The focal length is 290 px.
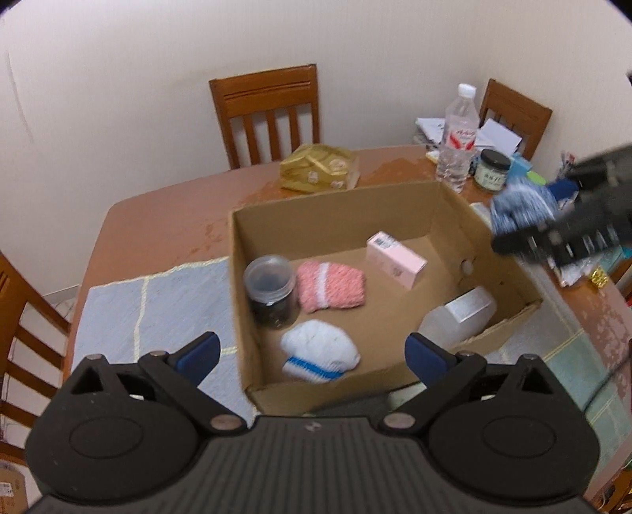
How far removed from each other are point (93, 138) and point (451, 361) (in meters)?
1.20

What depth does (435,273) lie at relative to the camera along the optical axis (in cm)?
37.9

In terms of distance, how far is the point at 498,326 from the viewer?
20.9cm

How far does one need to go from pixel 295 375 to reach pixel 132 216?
1.498ft

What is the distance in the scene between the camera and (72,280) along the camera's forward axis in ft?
3.82

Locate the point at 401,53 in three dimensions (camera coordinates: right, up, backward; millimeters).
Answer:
(347, 831, -893)

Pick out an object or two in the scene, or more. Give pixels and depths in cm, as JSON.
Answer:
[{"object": "cardboard box", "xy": [446, 206], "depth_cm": 35.8}, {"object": "pink sock roll", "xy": [331, 288], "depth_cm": 32.9}, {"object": "dark jar", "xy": [271, 291], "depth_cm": 28.1}, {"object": "pink carton", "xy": [396, 258], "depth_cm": 35.3}, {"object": "white sock roll", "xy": [320, 356], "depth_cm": 27.2}]

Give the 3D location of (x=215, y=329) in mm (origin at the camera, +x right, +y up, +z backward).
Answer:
(-116, -75, -329)

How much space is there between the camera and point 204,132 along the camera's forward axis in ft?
3.07

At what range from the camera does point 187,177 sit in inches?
40.85

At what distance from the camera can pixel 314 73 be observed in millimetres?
869

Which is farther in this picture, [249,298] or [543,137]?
[543,137]

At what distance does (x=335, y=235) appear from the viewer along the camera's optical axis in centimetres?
38.2

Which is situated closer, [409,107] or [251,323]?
[251,323]

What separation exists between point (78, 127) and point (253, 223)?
38.59 inches

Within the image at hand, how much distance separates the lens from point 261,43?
764 mm

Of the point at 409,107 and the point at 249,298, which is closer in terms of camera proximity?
the point at 249,298

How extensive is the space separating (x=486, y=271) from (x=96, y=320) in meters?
0.52
